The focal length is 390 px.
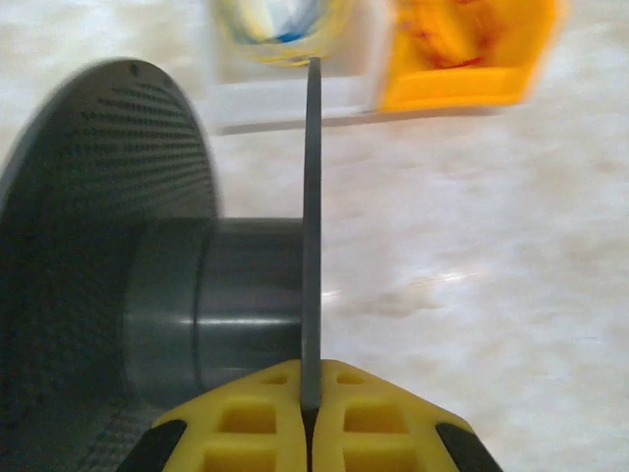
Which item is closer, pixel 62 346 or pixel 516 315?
pixel 62 346

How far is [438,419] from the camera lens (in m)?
0.066

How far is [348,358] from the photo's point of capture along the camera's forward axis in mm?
289

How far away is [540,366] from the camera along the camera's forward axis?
306 millimetres

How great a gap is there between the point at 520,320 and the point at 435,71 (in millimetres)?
204

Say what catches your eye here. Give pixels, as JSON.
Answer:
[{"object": "black spool", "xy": [177, 285]}]

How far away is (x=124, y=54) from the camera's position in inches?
11.58

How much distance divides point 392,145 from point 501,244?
0.121 metres

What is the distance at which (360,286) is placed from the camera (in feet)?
0.972

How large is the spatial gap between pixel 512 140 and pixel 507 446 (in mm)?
248

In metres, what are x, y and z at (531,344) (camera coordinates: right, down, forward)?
(0.179, 0.085, 0.307)

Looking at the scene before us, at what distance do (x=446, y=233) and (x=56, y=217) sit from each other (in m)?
0.279

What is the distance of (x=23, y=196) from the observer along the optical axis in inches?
3.09

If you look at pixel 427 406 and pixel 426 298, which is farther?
pixel 426 298

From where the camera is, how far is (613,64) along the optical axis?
348 mm

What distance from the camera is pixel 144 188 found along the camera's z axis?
5.00 inches

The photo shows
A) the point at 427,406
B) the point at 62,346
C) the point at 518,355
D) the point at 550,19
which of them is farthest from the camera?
the point at 518,355

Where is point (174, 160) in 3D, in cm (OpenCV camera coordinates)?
(-5.1, -3.0, 14.9)
